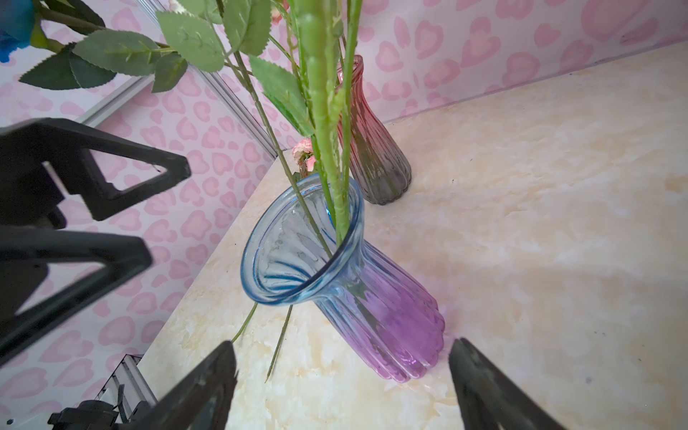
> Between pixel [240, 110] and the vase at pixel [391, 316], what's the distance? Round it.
approximately 0.86 m
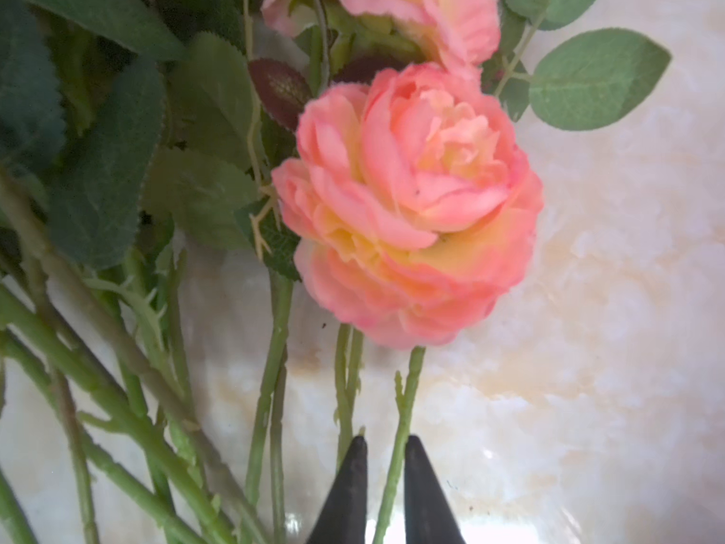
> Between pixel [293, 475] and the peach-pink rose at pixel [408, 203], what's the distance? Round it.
approximately 0.13 m
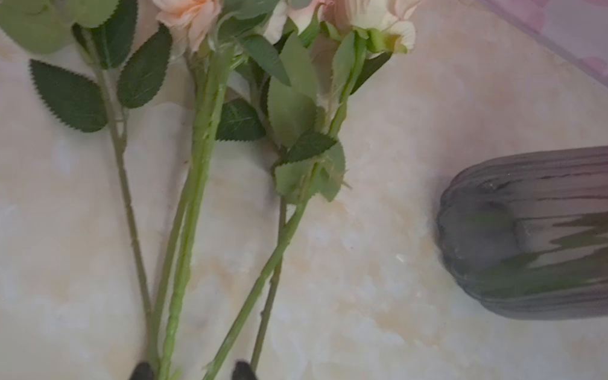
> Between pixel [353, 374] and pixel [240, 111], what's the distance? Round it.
approximately 0.17 m
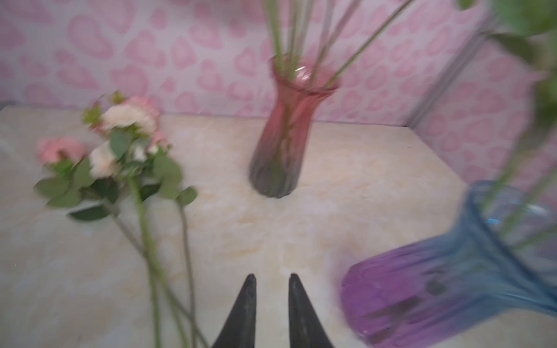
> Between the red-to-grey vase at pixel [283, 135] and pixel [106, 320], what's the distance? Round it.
approximately 0.31 m
